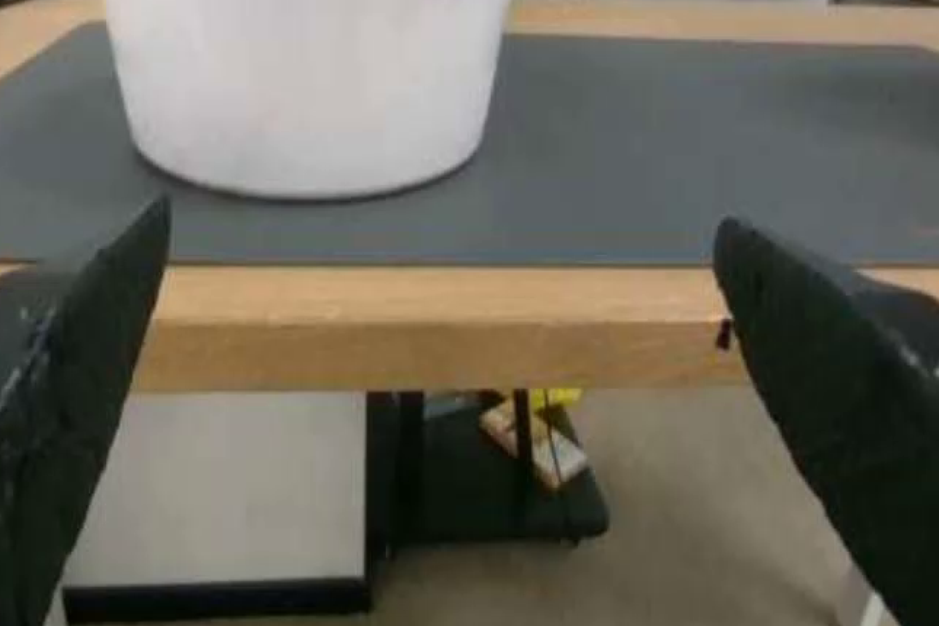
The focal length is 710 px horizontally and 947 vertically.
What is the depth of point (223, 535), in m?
1.122
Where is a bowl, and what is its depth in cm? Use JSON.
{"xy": [306, 57], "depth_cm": 31.1}
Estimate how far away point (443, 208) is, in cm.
34.7
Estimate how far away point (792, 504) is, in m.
1.425
